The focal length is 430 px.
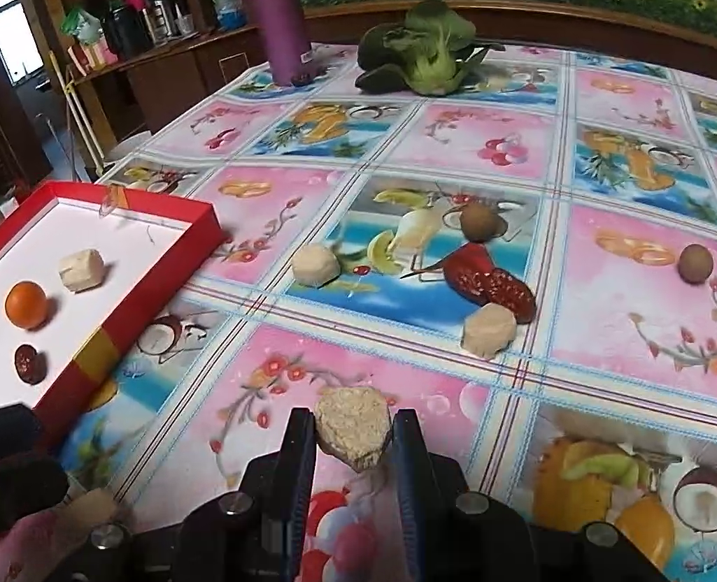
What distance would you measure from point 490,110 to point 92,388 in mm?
385

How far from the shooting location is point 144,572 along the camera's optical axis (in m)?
0.060

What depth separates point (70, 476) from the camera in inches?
6.48

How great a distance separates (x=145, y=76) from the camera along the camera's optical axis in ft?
4.444

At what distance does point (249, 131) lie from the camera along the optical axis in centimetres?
41.7

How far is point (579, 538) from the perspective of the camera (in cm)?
6.5

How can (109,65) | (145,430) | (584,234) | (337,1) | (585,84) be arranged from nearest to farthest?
(145,430), (584,234), (585,84), (337,1), (109,65)

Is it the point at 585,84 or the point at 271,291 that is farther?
the point at 585,84

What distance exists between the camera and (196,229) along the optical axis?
0.825 ft

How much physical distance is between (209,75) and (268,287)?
1388mm

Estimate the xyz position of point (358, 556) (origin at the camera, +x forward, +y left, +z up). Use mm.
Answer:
(130, 0, -93)

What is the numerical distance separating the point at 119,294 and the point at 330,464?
0.183 m

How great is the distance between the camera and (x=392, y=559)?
12.8 cm

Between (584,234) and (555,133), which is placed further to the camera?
(555,133)

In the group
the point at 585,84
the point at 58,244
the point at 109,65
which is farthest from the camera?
the point at 109,65

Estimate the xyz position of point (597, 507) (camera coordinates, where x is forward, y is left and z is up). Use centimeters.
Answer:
(12.6, -8.8, -7.9)

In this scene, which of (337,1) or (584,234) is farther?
(337,1)

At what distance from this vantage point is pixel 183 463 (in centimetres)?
16.6

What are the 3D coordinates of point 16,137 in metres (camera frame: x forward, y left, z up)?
(2.462, 2.705, 1.259)

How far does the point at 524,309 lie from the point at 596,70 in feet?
1.311

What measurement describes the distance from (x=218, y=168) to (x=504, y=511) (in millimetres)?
364

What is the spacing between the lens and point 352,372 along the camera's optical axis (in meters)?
0.189

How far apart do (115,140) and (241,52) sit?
94.0cm
